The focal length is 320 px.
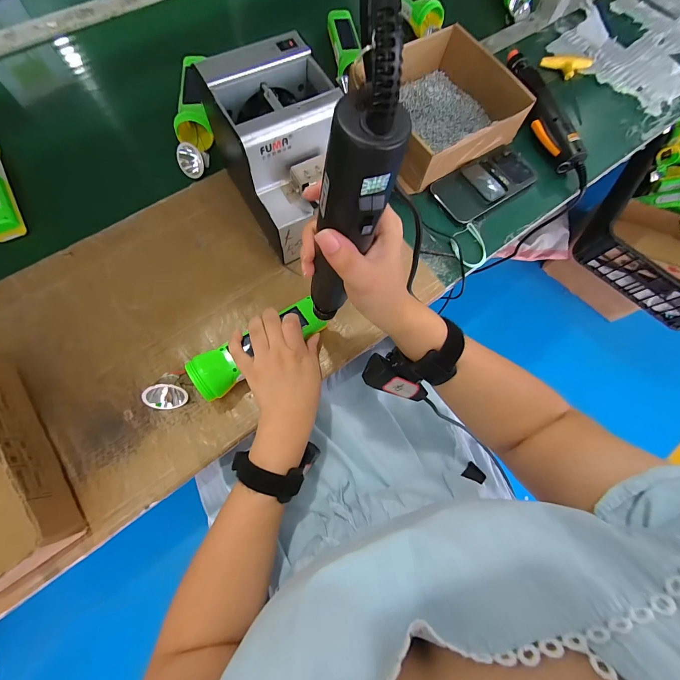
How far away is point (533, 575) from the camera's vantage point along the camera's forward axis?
0.574 ft

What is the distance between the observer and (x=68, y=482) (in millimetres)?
335

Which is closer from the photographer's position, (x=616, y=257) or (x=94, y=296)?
(x=94, y=296)

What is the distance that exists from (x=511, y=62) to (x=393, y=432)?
644 mm

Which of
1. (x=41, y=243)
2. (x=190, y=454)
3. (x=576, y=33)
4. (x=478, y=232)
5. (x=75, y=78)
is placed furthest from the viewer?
(x=41, y=243)

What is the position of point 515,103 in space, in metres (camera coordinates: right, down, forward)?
(0.260, -0.351, 0.480)

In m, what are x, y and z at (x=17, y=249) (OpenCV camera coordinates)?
(-0.733, -0.206, 0.726)

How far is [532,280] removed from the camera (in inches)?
50.02

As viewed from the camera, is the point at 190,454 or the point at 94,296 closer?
the point at 190,454

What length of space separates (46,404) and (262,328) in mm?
257

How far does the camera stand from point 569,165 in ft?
1.604

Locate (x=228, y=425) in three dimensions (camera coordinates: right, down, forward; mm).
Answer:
(-128, 98, 367)

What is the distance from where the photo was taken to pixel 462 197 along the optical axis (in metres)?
0.487

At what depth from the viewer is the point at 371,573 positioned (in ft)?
0.663

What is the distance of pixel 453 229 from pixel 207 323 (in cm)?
36.4

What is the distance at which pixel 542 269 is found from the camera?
127.1 cm

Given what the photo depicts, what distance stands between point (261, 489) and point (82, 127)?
0.980 metres

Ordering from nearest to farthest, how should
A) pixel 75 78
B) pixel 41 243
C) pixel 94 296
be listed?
pixel 94 296 → pixel 75 78 → pixel 41 243

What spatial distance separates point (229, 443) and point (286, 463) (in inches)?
3.35

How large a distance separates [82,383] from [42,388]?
4.1 cm

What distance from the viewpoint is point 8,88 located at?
0.646 metres

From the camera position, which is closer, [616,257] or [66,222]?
[66,222]

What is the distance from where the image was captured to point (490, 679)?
0.148 metres
